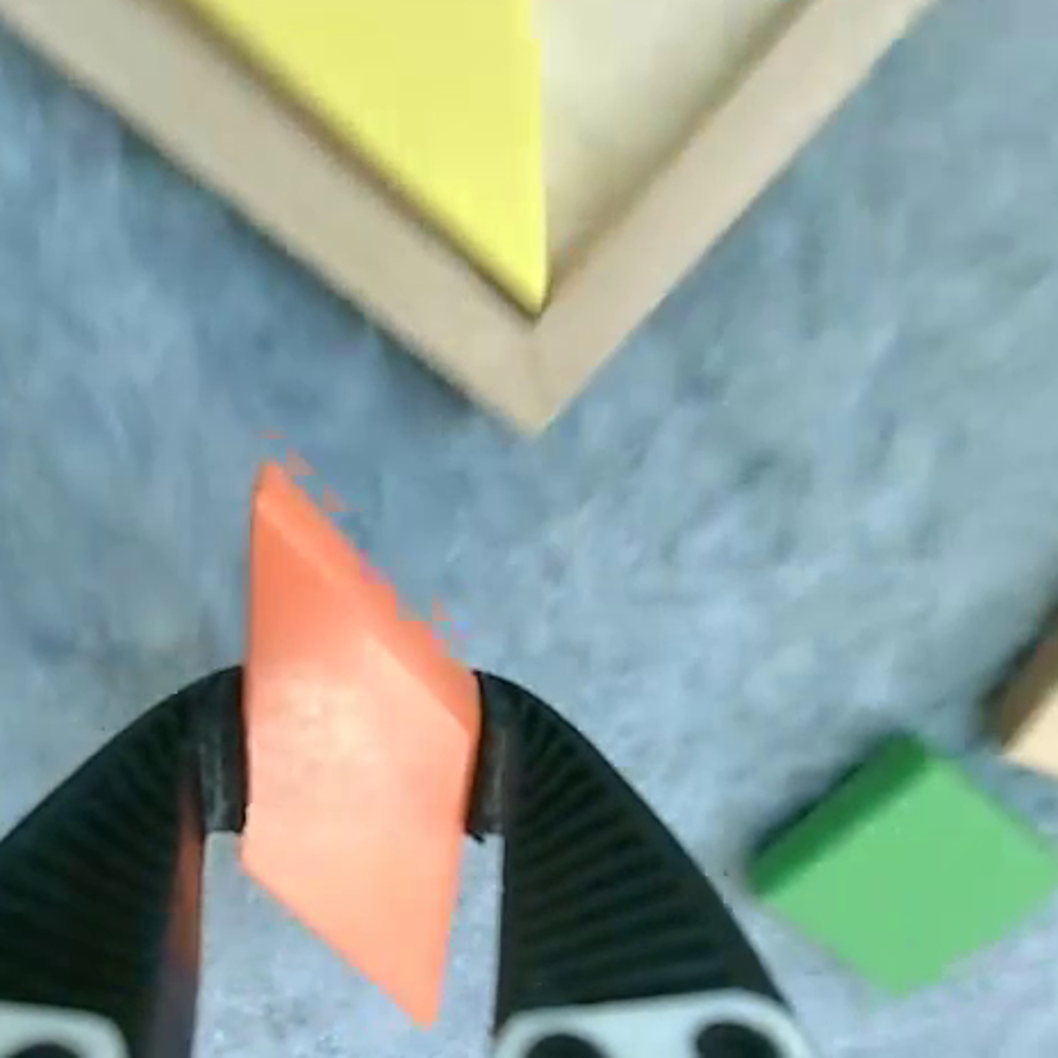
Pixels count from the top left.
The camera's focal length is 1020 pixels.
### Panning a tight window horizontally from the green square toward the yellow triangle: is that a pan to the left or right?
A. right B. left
B

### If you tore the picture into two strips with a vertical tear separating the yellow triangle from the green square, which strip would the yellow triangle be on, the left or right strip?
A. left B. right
A

